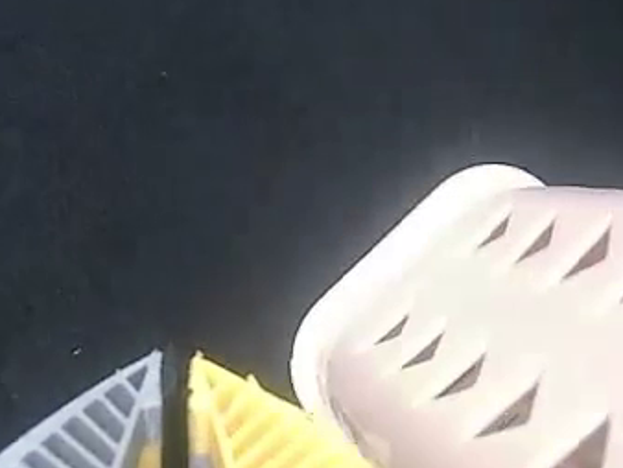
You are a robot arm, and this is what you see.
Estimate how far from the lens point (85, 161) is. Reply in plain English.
Measured from the camera, point (85, 161) is 16.8 centimetres away.
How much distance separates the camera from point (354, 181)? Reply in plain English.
The camera is separated from point (354, 181) by 18.0 centimetres.
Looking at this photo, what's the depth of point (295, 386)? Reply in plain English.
Point (295, 386) appears at a camera distance of 18.1 centimetres.
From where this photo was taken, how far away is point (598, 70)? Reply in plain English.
Point (598, 70) lies at roughly 18.6 centimetres from the camera.
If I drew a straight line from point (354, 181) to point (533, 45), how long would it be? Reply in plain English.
distance from point (354, 181) to point (533, 45) is roughly 4.8 centimetres
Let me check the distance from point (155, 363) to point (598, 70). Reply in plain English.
Taking depth into account, point (155, 363) and point (598, 70) are 11.7 centimetres apart.
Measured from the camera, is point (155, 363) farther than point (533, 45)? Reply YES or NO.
NO.
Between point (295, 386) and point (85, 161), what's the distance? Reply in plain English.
Measured point to point, point (295, 386) and point (85, 161) are 6.5 centimetres apart.
